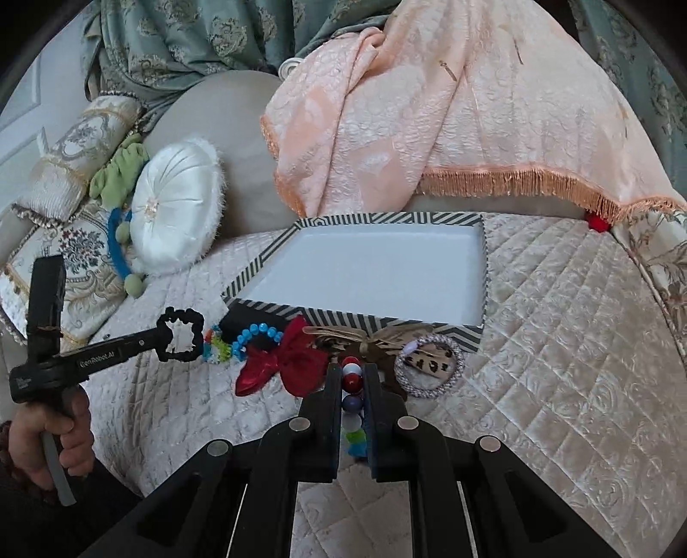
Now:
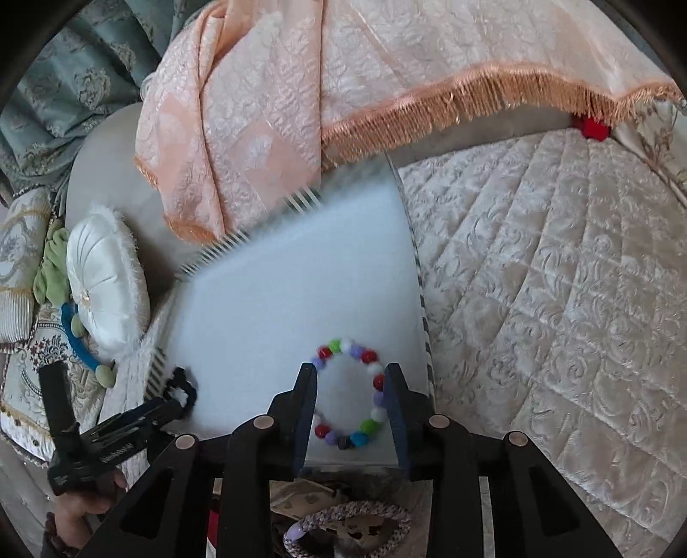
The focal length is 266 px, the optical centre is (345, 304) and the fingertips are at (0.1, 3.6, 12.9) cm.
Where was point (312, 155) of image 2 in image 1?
[413, 181]
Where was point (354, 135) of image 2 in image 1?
[443, 179]
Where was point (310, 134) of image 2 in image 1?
[418, 167]
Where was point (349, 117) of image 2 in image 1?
[445, 166]
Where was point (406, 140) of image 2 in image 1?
[473, 194]
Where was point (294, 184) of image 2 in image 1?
[393, 196]
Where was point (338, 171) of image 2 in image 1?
[423, 198]
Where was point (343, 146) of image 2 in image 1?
[433, 183]
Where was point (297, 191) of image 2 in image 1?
[392, 201]
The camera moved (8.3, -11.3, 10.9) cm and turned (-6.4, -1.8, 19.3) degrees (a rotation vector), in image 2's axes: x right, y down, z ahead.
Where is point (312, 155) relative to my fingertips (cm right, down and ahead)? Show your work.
In image 1: (413, 181)
Lens distortion: too large to triangulate
Estimated depth ≈ 27.3 cm
Right of the camera ≈ -3.8 cm
Down from the camera ≈ -17.4 cm
Offset = (right, down, depth) - fingertips = (-3.8, -17.4, 27.3) - (0.1, 3.6, 12.9) = (-3.9, -21.0, 14.4) cm
Between the fingers? no
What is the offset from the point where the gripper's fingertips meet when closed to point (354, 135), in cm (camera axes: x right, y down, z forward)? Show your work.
In image 1: (443, 179)
Lens distortion: too large to triangulate
Estimated depth ≈ 25.7 cm
Right of the camera ≈ 1.0 cm
Down from the camera ≈ -19.2 cm
Offset = (right, down, depth) - fingertips = (1.0, -19.2, 25.7) - (0.1, 3.6, 12.9) = (0.9, -22.8, 12.8) cm
Between the fingers? no
